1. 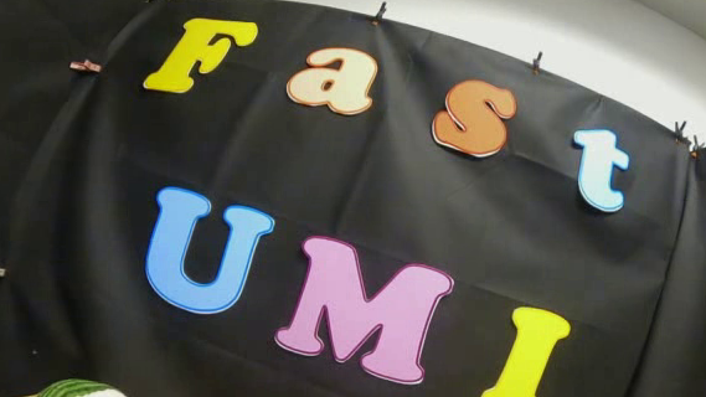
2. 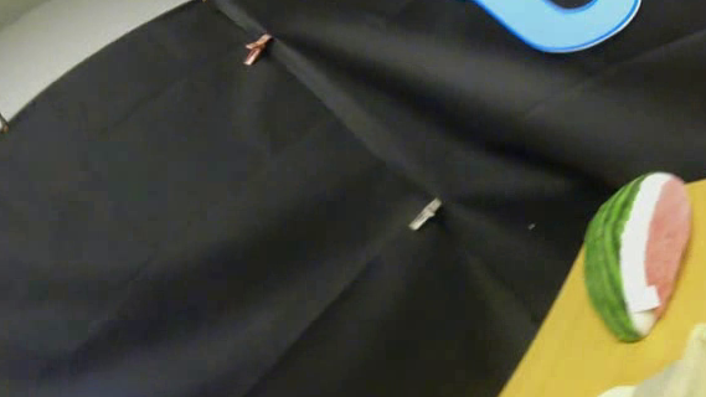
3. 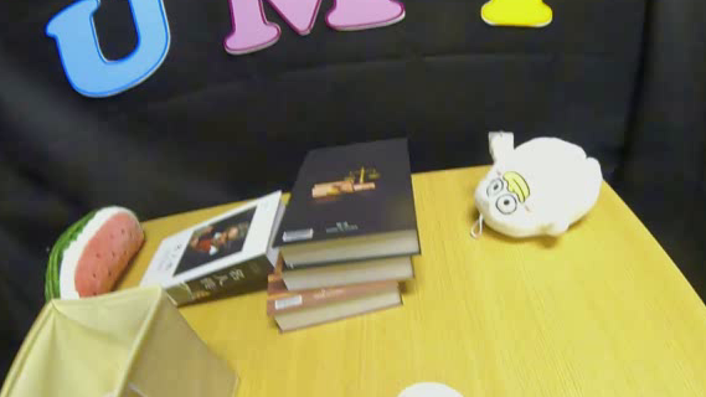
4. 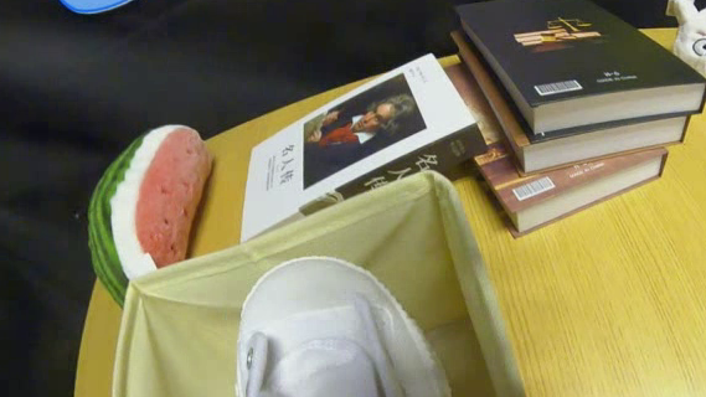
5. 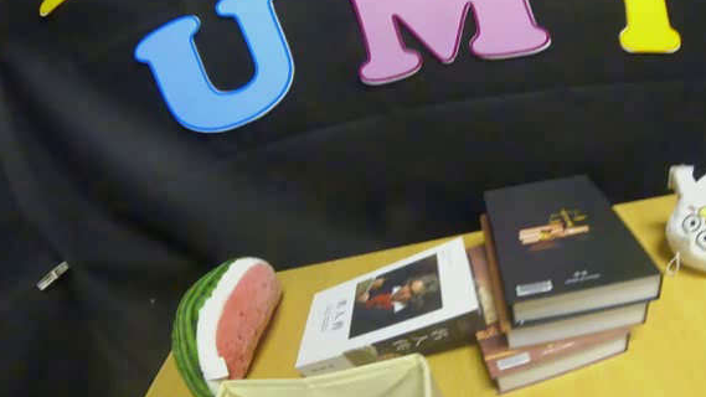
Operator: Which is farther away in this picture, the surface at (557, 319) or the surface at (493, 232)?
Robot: surface at (493, 232)
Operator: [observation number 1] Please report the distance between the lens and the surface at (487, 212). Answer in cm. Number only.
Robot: 93.2
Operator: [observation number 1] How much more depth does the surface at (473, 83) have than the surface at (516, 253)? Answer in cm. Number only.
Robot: 15.3
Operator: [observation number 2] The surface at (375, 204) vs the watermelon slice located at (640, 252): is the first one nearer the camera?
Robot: Nope
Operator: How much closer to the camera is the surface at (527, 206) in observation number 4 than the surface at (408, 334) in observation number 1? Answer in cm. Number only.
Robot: 54.2
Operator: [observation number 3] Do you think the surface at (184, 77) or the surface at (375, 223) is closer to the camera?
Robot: surface at (375, 223)
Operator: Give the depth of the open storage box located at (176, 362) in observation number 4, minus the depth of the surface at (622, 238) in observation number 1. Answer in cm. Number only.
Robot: -67.6
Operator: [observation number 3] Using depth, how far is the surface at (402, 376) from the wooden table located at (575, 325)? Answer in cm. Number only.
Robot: 20.4
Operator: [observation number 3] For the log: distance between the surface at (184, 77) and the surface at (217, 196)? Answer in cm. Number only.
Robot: 31.9
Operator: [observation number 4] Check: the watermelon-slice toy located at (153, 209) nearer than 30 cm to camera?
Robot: Nope
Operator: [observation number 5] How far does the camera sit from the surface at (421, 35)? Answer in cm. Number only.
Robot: 66.2
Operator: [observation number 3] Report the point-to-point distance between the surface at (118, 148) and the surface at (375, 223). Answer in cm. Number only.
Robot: 71.2
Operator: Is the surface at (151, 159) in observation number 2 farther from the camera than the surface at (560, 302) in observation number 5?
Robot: Yep
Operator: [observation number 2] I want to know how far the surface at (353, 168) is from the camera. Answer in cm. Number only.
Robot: 109.6
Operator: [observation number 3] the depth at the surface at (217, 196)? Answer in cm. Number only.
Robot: 90.8
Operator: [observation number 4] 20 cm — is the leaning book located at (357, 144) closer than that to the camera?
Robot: Nope
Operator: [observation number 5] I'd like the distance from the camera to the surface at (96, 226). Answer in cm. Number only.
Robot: 89.1
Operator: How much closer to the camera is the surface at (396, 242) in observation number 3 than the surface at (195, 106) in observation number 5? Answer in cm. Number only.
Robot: 32.3
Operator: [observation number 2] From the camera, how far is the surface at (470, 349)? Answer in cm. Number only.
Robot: 96.8
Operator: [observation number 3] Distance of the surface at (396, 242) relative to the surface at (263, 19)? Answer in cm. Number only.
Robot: 57.5
